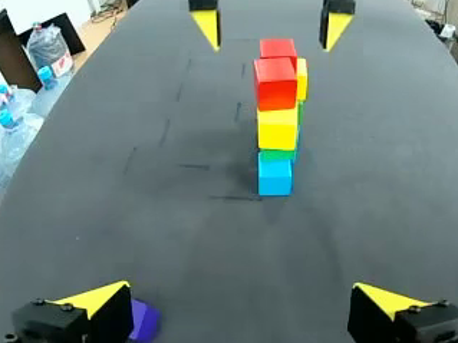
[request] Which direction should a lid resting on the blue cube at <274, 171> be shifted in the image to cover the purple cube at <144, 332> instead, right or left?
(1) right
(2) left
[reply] 2
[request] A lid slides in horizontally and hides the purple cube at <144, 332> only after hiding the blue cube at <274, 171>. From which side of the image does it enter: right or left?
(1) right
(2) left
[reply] 1
